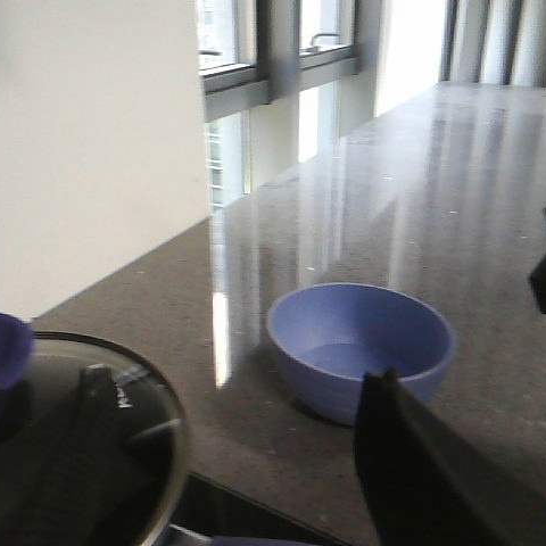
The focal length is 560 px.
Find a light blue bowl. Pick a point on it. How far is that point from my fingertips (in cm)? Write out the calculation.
Where the fingertips would meet: pixel (239, 409), depth ≈ 11.6 cm
Light blue bowl: pixel (336, 332), depth ≈ 53.1 cm
Forward = object depth − fingertip depth = 53.1 − 11.6 = 41.5 cm
Right of the fingertips ≈ 9.0 cm
Down from the fingertips ≈ 4.5 cm
Total distance = √(forward² + right² + down²) = √(41.5² + 9.0² + 4.5²) = 42.7 cm
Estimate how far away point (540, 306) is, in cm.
27.0
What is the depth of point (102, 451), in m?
0.101
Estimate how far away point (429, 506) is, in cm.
8.1
